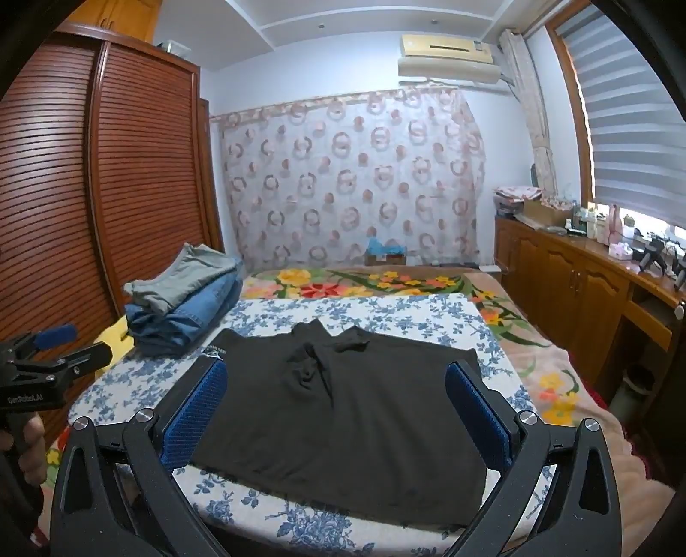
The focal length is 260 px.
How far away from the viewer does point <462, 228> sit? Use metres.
Looks like 2.00m.
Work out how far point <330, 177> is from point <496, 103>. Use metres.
1.67m or so.
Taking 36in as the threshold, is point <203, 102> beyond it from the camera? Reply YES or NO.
YES.
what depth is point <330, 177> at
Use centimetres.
Estimated at 208cm.
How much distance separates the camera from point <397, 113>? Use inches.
Maybe 70in.
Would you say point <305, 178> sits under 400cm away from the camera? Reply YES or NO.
YES.
